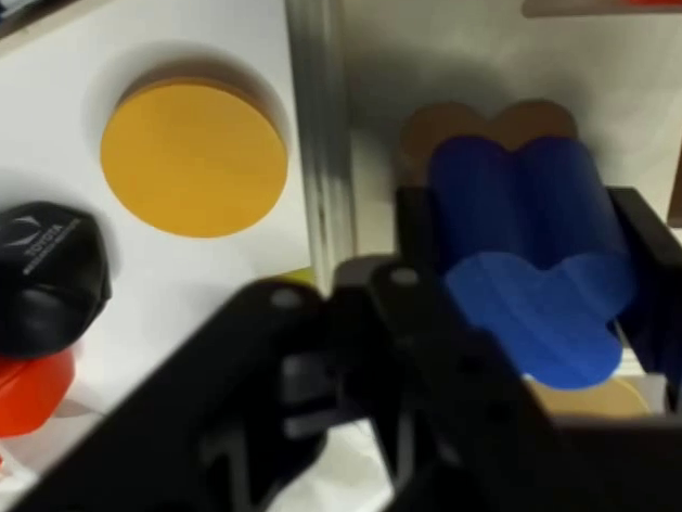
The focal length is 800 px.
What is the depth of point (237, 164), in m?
0.306
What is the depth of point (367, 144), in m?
0.169
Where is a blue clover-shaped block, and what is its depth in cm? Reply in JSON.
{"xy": [532, 244], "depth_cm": 14.4}
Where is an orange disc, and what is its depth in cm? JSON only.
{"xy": [195, 161], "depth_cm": 30.4}
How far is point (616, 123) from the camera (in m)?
0.170
